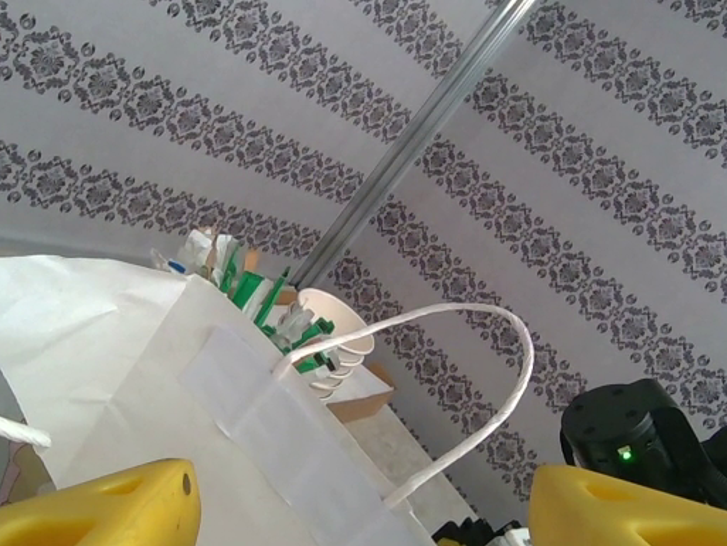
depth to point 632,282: 30.8 inches
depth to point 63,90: 22.9 inches
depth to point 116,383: 11.2 inches
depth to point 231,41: 26.2 inches
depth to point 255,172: 32.8 inches
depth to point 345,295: 41.2 inches
